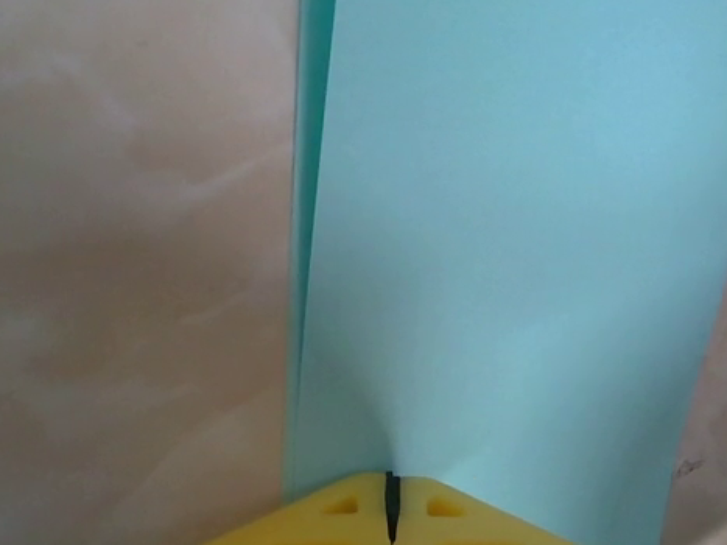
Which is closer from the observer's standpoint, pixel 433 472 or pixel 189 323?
pixel 189 323

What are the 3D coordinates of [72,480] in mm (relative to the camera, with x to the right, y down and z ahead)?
(-33, 23, 69)

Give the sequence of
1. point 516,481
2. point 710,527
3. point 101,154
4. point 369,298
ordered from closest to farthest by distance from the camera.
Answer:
point 101,154, point 369,298, point 516,481, point 710,527

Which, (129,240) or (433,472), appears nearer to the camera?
(129,240)

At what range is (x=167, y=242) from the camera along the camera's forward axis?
2.65 inches

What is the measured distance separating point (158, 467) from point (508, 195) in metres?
0.06

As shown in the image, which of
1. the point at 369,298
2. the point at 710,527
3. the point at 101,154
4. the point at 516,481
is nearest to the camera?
the point at 101,154

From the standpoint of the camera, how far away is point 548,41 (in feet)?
0.28

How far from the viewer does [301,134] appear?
0.07 m

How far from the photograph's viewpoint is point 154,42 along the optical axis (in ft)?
0.20

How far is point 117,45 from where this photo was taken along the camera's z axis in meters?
0.06

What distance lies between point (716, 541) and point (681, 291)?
3.65 inches

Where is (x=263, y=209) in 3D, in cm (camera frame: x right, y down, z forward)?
(-1.1, -0.7, 7.2)

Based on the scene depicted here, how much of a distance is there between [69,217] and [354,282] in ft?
0.11

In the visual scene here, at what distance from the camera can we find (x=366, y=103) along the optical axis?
75mm

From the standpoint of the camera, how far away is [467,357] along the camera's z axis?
0.312 feet

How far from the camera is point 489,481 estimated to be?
107 millimetres

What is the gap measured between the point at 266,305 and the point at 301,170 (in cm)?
1.7

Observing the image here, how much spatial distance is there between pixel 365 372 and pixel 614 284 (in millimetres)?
53

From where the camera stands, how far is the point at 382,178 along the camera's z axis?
79 mm

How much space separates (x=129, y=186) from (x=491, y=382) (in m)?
0.06

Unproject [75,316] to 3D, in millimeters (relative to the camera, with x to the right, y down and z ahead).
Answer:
(-30, 5, 65)

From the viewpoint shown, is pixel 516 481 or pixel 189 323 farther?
pixel 516 481
